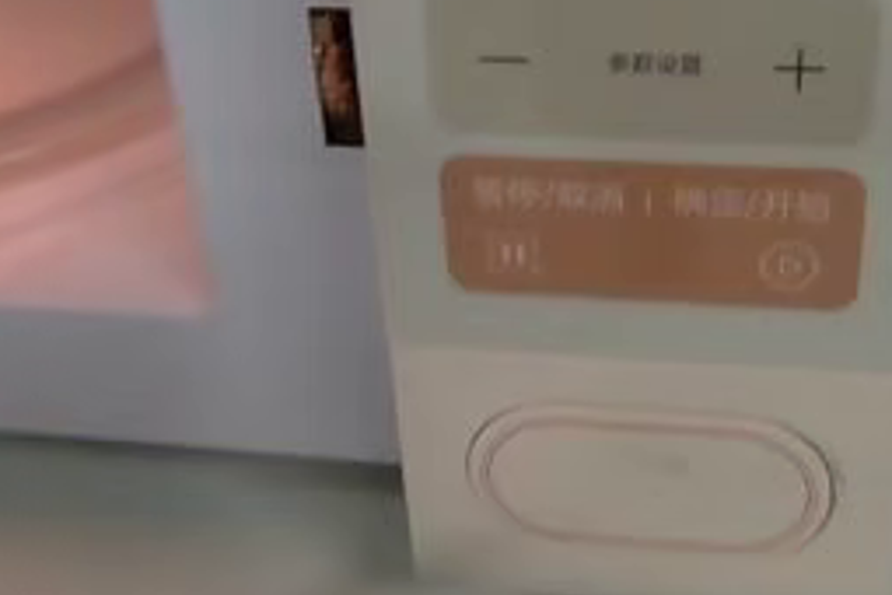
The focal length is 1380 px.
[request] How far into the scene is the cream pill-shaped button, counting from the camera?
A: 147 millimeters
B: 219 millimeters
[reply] B
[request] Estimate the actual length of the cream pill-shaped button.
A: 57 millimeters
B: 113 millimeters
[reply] A
